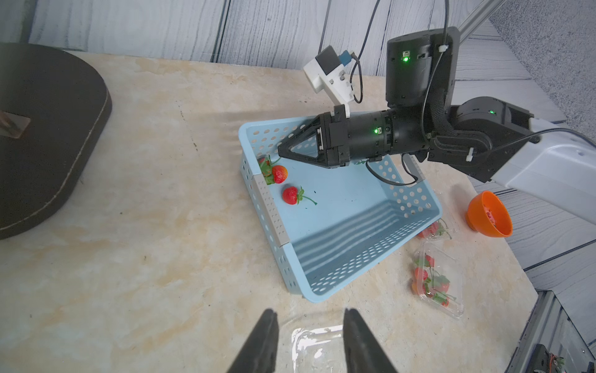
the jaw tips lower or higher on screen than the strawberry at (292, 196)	lower
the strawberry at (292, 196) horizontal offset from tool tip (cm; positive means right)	-1.4
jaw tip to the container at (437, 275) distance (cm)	39.9
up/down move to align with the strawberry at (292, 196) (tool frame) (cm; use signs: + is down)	5.8
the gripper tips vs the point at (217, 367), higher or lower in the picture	higher
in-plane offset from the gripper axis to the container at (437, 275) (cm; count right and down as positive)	(25.3, 21.6)
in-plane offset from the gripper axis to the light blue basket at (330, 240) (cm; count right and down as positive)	(4.4, 12.3)
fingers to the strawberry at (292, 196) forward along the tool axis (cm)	21.6
